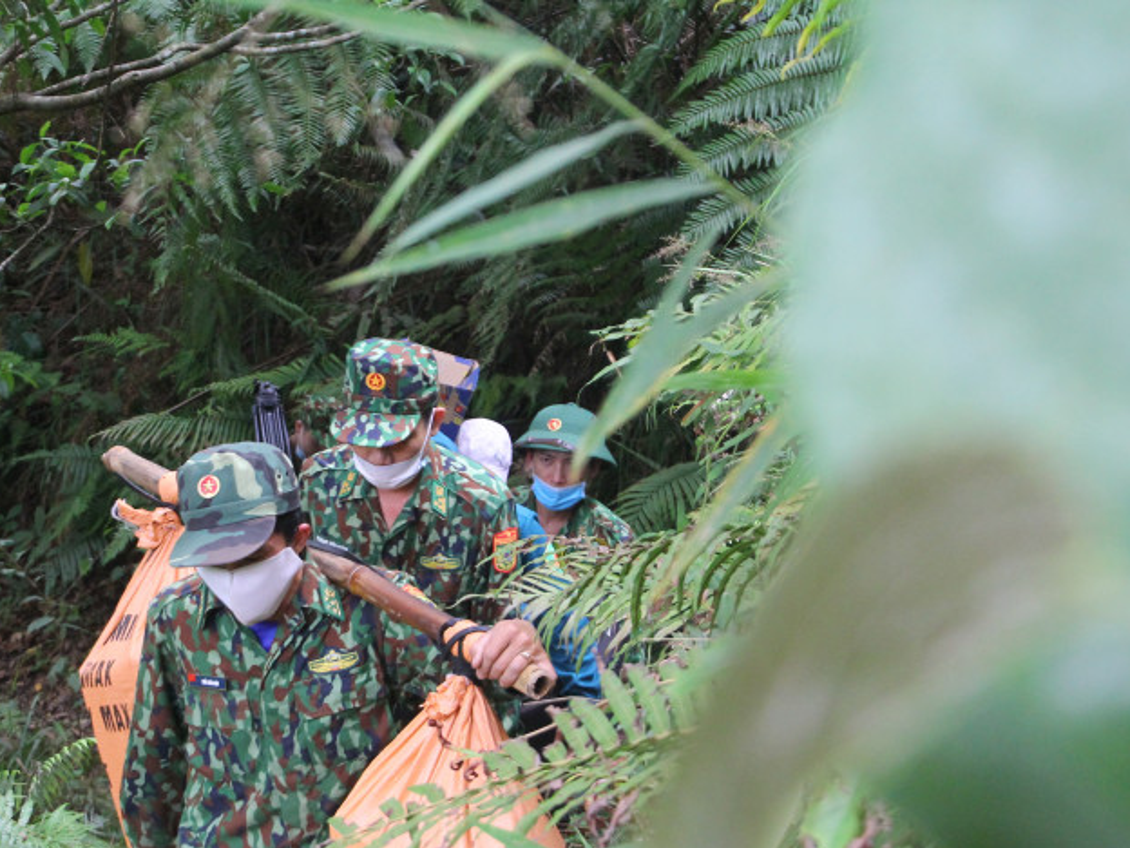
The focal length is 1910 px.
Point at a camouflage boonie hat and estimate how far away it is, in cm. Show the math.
Position in the image: (232, 502)
Edge pixels: (174, 566), (277, 450)
Apparent size = √((277 - 174)² + (566 - 450)²) = 155 px
True size ≈ 30.7 cm
Distance = focal length · true size / apparent size = 1910 · 30.7 / 155 = 378.3 cm
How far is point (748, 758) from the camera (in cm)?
125.8
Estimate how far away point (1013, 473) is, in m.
1.250
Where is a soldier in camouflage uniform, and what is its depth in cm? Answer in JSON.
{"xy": [267, 689], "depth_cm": 382.4}
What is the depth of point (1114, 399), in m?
1.254
